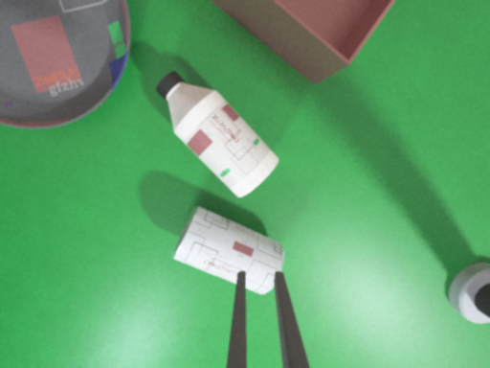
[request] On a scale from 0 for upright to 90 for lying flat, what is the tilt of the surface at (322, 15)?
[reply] 90°
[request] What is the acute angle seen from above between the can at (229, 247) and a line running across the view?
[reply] 27°
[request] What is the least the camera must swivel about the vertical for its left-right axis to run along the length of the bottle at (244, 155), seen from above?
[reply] 46°
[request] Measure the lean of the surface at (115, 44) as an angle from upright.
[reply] 65°
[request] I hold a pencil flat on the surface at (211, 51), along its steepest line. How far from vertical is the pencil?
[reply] 90°
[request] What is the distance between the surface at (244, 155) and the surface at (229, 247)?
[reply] 102 mm
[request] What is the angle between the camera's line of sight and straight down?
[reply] 11°
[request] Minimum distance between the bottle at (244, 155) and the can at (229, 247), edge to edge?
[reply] 32 mm
